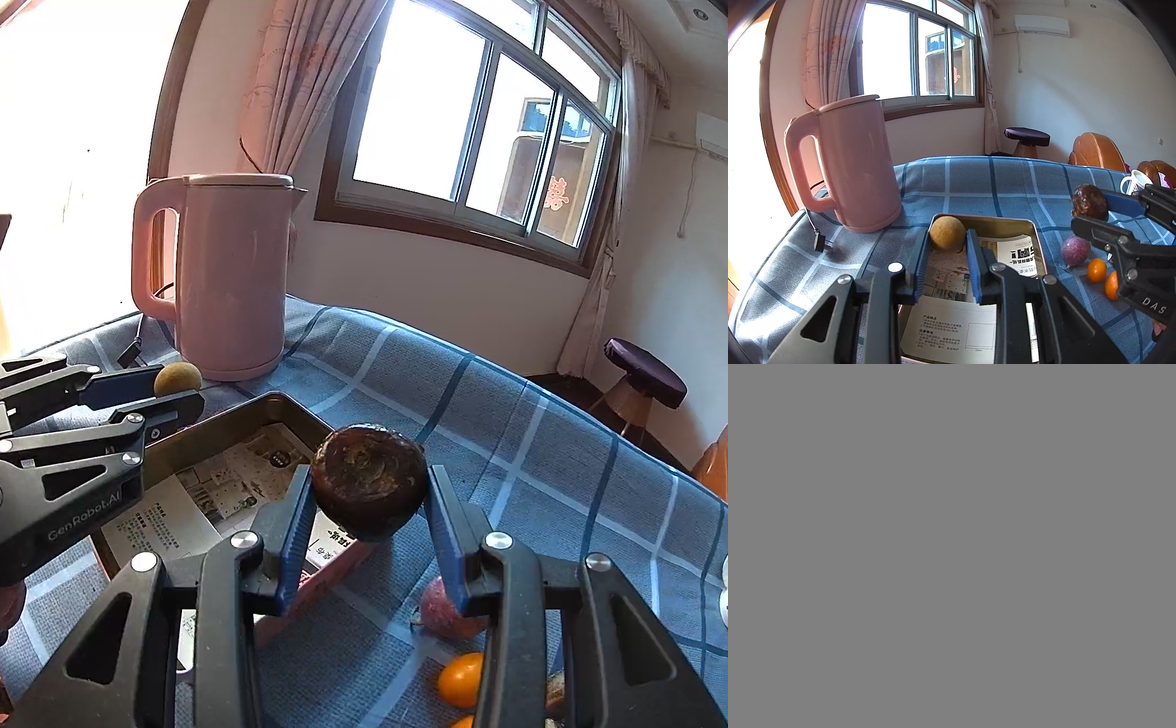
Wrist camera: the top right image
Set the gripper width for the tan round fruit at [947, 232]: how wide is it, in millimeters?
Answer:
24mm
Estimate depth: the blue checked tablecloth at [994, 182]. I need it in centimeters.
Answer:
37.7cm
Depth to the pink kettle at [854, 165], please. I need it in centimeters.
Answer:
23.2cm
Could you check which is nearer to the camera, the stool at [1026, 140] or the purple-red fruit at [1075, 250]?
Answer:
The purple-red fruit
